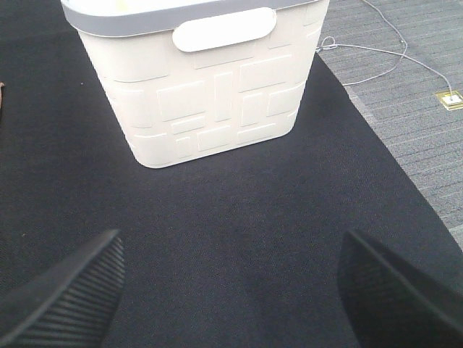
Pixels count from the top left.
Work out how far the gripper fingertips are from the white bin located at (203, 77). 250mm.
